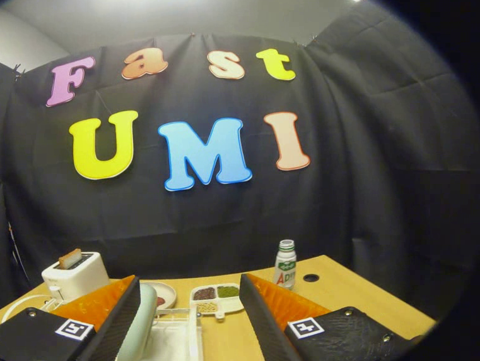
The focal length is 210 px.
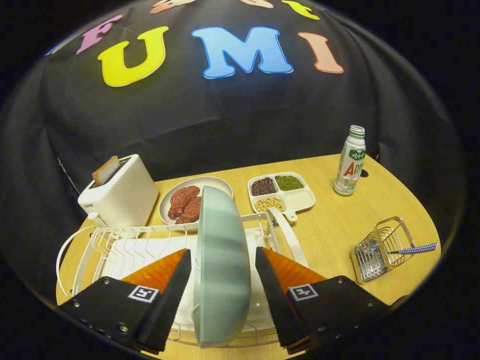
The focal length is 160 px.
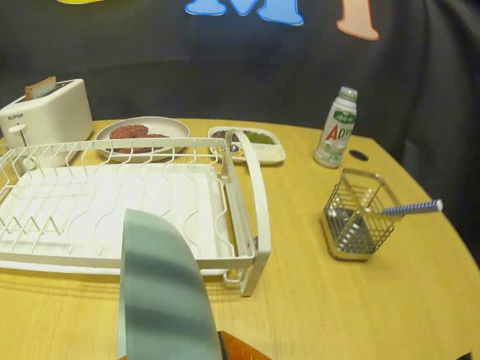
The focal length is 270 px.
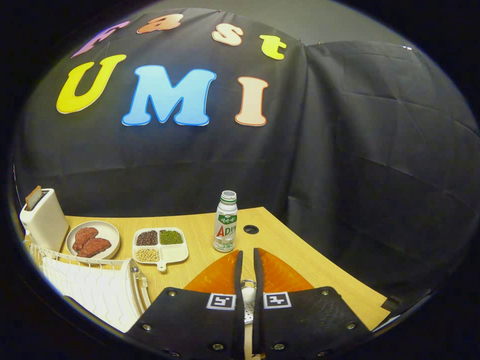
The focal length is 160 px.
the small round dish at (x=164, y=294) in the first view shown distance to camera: 49.9 cm
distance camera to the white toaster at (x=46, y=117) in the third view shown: 37.3 cm
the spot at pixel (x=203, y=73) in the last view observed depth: 57.0 cm
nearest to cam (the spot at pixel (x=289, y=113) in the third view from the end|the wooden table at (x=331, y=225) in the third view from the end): The wooden table at (x=331, y=225) in the third view from the end
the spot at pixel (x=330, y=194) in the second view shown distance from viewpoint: 39.7 cm
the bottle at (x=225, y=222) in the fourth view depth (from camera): 37.3 cm
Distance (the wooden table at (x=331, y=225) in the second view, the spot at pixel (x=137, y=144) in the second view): 72.1 cm
